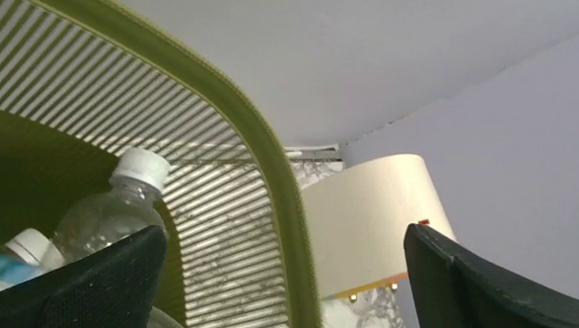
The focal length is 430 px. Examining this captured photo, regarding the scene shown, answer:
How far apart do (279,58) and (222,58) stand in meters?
0.070

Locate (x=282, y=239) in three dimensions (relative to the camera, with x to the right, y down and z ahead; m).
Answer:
(-0.004, 0.045, 0.253)

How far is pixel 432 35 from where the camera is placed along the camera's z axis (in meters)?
0.570

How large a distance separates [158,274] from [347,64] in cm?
47.6

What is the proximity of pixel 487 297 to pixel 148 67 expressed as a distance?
0.693 feet

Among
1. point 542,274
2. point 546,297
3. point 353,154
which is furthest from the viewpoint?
point 353,154

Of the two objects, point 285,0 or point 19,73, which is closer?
point 19,73

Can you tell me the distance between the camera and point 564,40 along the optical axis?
0.810 meters

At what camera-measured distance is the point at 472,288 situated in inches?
3.55

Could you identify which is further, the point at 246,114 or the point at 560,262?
the point at 560,262

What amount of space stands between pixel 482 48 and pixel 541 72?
235 millimetres

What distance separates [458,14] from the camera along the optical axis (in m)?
0.528

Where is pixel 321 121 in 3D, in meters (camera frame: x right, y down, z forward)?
(0.060, -0.079, 0.803)

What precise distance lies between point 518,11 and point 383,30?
228mm

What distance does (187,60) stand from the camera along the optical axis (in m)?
0.240

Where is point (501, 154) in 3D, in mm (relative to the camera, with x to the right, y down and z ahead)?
(450, -20, 889)

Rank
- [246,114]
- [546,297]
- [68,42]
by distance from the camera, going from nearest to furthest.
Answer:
[546,297] → [68,42] → [246,114]

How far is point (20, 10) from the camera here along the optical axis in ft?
0.635

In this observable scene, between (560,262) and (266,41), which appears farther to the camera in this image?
(560,262)

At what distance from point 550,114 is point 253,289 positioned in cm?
67.8

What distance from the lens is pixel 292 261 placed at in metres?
0.249

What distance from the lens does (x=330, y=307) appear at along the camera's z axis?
76.4 centimetres

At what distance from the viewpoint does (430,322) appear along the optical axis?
0.394 feet
